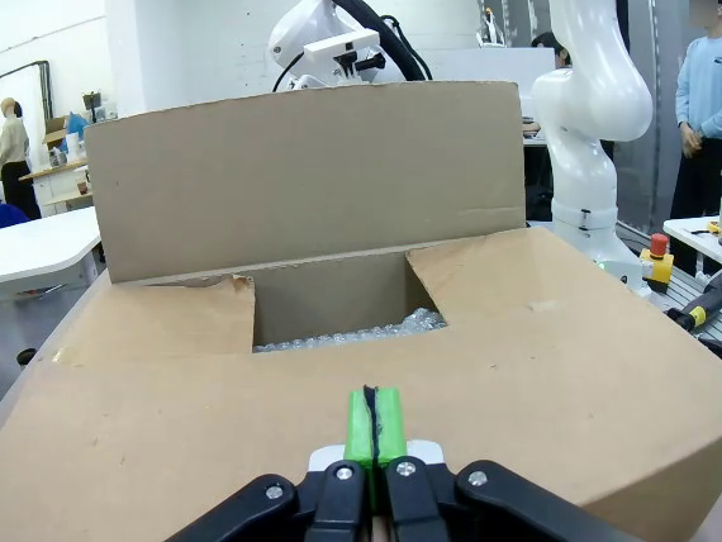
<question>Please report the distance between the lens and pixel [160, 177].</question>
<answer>around 0.306 m</answer>
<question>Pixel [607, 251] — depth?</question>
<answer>around 0.680 m</answer>
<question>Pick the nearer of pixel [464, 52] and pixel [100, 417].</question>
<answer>pixel [100, 417]</answer>
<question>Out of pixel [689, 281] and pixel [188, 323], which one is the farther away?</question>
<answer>pixel [689, 281]</answer>
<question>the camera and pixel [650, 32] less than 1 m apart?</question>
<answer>no</answer>
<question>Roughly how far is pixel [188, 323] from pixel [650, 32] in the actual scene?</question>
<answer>around 3.826 m</answer>
